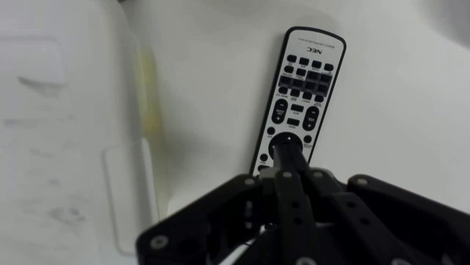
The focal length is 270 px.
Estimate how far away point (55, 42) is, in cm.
11.4
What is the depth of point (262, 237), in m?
0.091
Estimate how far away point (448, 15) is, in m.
0.230
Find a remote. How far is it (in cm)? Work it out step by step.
Position in the image: (314, 48)
Endpoints: (269, 97), (325, 112)
Apparent size = √((325 − 269)² + (112 − 97)²) = 58 px
Actual size ≈ 5.0 cm
Depth = focal length × actual size ÷ apparent size = 270 × 5.0 ÷ 58 = 23.3 cm
